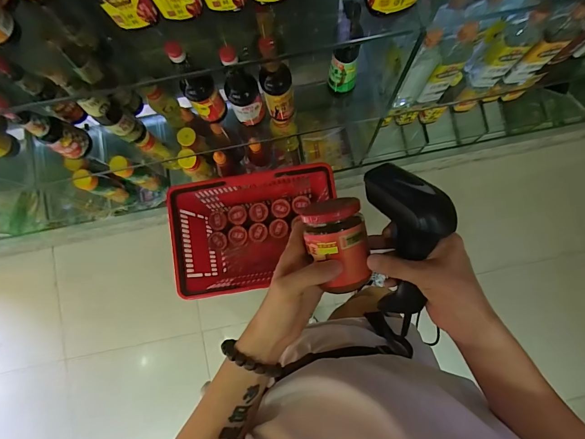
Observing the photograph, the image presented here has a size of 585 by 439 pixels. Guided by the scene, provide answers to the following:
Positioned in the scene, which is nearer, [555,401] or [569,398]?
[555,401]

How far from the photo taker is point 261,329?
0.329 meters

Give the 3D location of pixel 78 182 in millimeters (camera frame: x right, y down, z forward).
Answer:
(-591, -101, 974)

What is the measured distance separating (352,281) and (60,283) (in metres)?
1.744

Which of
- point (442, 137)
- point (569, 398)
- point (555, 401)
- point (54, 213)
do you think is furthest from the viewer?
point (569, 398)

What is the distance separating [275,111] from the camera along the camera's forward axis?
2.595 ft

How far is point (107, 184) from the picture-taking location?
1.061 metres

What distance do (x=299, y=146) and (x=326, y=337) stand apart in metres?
0.823

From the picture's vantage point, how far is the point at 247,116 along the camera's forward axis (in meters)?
0.780

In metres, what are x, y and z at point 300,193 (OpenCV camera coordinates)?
(0.031, -0.087, 1.157)

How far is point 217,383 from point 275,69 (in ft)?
1.819

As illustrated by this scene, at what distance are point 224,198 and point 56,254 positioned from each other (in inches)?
40.83

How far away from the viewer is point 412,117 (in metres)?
1.105

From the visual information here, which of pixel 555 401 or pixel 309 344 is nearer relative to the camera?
pixel 555 401

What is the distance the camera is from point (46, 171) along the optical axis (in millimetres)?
1297

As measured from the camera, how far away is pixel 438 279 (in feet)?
1.040

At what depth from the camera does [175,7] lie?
1.679 feet

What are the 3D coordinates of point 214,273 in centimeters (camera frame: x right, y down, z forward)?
(-26.8, 18.9, 117.9)

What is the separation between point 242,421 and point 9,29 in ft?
2.127

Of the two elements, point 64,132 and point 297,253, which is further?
point 64,132

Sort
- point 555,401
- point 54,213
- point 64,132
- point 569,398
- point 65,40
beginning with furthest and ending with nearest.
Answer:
point 569,398 → point 54,213 → point 64,132 → point 65,40 → point 555,401

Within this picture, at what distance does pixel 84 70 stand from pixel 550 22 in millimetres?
920

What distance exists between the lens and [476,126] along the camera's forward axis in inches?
51.94
